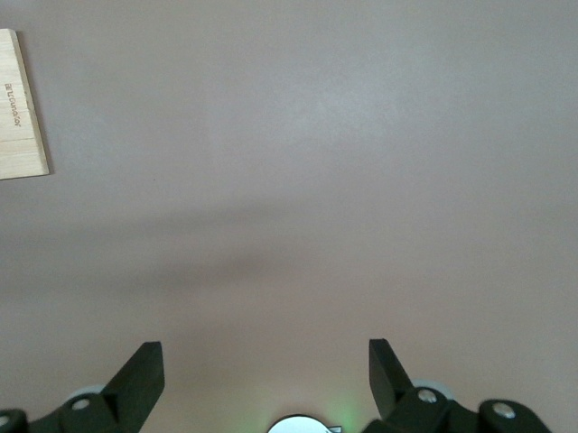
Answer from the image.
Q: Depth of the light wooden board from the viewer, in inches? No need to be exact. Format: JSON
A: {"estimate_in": 24}
